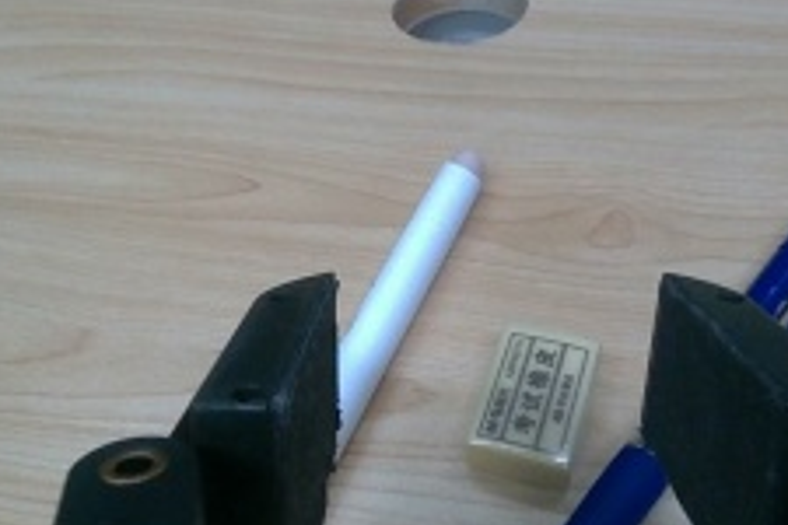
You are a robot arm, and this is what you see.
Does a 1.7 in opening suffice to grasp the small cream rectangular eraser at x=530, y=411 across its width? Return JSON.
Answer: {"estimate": true}
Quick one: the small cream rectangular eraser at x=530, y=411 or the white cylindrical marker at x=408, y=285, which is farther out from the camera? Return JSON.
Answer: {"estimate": "white cylindrical marker"}
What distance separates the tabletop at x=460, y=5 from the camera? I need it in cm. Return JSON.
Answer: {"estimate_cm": 29.7}
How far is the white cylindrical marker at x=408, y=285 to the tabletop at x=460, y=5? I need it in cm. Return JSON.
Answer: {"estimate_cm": 15.8}
